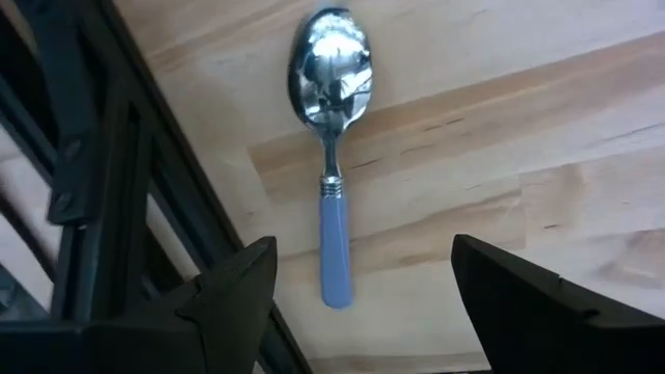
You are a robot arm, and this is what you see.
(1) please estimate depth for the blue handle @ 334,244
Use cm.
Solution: About 18.4 centimetres
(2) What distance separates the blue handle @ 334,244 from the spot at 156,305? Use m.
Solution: About 0.126 metres
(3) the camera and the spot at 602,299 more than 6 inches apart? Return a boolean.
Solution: False
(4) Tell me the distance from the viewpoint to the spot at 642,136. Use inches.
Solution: About 5.6 inches
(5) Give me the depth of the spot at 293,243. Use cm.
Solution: About 20.2 centimetres
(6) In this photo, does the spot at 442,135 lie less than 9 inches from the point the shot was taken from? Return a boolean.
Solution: True
